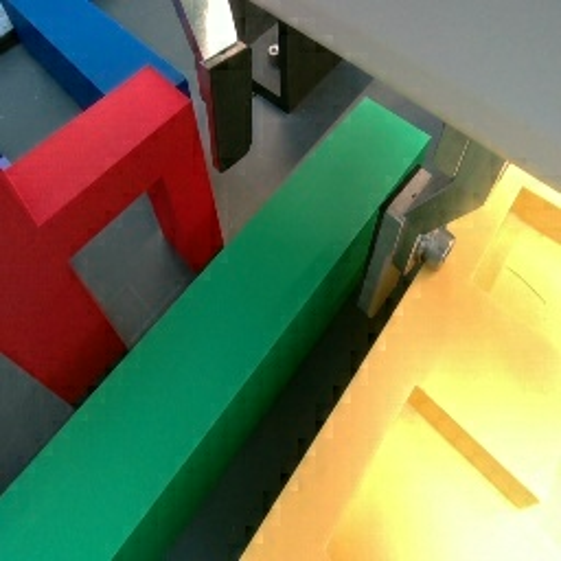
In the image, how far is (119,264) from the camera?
0.604 ft

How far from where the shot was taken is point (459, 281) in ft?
0.346

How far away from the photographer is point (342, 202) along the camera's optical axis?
144mm

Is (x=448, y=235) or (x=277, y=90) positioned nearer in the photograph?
(x=448, y=235)

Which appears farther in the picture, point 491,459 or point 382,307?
point 382,307

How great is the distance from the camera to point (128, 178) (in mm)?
125

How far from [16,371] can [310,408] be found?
140mm

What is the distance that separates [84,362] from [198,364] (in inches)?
2.46

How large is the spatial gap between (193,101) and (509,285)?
0.209m

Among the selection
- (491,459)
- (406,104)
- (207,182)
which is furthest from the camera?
(406,104)

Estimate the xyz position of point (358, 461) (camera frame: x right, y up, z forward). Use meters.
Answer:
(0.021, -0.033, 0.085)

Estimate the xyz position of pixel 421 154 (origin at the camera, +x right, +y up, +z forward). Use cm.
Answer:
(6.9, 4.5, 15.8)

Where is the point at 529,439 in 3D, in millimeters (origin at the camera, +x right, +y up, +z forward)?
(64, -29, 85)

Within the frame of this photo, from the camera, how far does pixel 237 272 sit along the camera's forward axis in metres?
0.133

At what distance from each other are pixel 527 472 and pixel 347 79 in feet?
0.698

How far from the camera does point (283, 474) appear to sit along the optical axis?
13.5 centimetres

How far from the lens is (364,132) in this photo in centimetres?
16.2

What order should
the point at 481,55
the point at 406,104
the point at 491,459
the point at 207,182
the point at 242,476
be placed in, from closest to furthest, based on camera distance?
1. the point at 481,55
2. the point at 491,459
3. the point at 242,476
4. the point at 207,182
5. the point at 406,104

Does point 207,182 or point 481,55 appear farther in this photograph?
point 207,182

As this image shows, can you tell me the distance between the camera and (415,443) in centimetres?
9.5

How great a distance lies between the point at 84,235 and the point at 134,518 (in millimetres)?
73

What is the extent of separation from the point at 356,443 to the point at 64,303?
110 millimetres

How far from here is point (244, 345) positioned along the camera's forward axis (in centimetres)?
12.0
